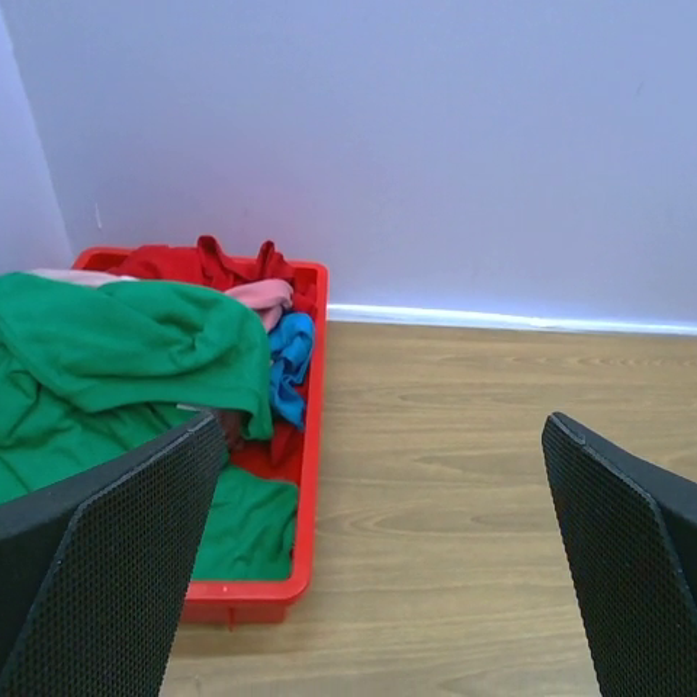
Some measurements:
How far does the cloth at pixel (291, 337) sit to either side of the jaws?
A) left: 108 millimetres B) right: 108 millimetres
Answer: A) left: 108 millimetres
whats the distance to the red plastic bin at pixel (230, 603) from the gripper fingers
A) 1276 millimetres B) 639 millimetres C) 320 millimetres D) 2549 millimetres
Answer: C) 320 millimetres
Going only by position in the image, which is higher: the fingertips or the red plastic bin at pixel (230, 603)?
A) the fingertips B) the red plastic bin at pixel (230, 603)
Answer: A) the fingertips
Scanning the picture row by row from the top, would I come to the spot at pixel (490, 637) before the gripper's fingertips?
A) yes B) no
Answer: B) no
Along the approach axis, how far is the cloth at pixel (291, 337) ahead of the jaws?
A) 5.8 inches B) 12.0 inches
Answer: B) 12.0 inches
